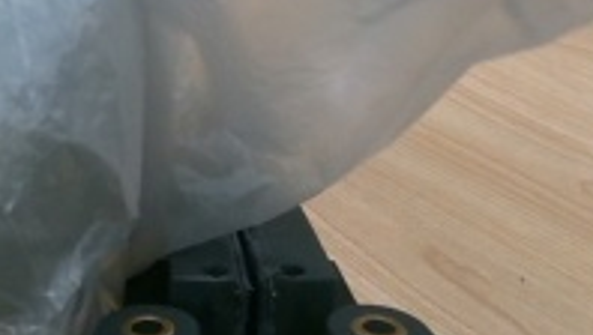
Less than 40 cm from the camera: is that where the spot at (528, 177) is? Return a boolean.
true
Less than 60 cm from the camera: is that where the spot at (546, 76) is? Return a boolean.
true
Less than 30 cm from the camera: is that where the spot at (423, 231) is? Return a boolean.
true
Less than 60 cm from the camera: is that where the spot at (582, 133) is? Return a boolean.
true
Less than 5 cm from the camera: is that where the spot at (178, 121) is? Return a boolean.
false
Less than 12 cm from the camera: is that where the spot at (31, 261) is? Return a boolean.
true
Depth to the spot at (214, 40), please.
About 8.6 cm from the camera.
